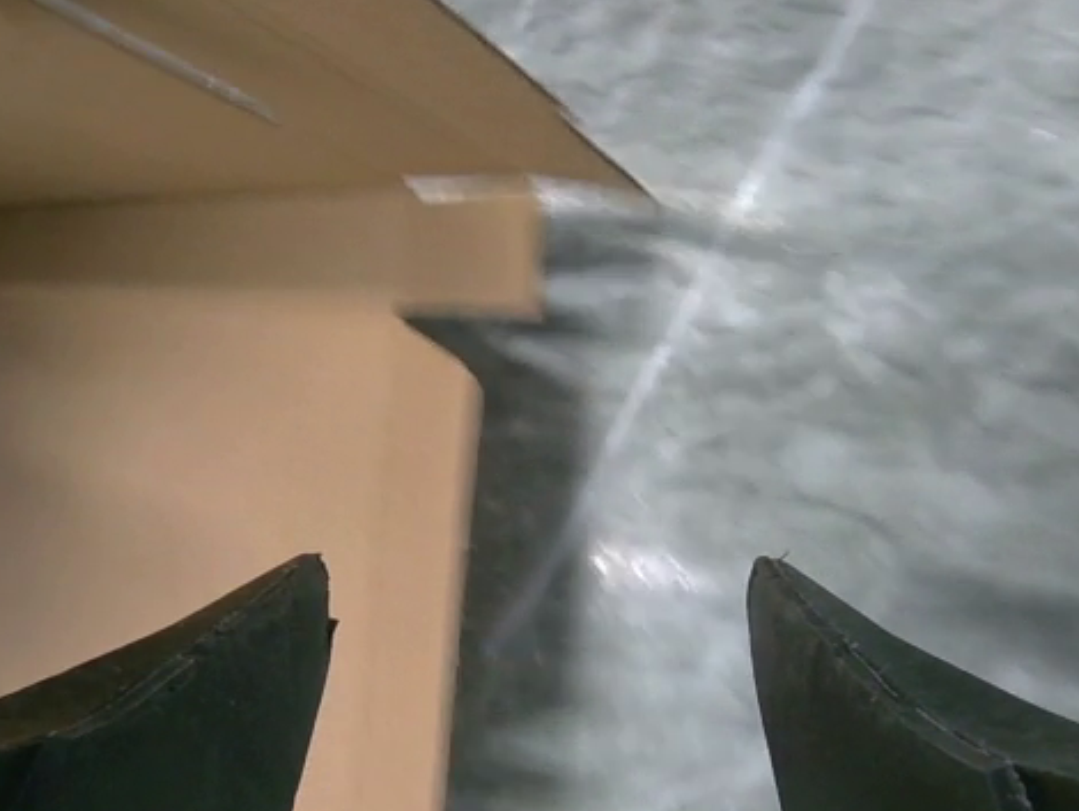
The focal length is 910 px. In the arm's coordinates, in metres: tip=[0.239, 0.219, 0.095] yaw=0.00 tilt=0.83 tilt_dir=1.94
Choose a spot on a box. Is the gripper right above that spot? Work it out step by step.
Box: pixel (145, 138)
Going straight down, the gripper lands at: (677, 505)
Error right in the picture ≈ -0.104 m
Error up in the picture ≈ 0.085 m
Picture right, in the arm's axes = (cos(yaw), sin(yaw)) = (cos(0.00), sin(0.00)) = (1.000, 0.000)
Picture up, in the arm's axes = (-sin(yaw), cos(yaw)) = (0.000, 1.000)
Move = error right · picture right + error up · picture up = -0.104 · (1.000, 0.000) + 0.085 · (0.000, 1.000) = (-0.104, 0.085) m
Target = tip + move = (0.239, 0.219) + (-0.104, 0.085) = (0.135, 0.304) m
Distance to move = √((-0.104)² + 0.085²) = 0.134 m
Lined up (within 0.02 m)? 0.134 ≥ 0.02, so no
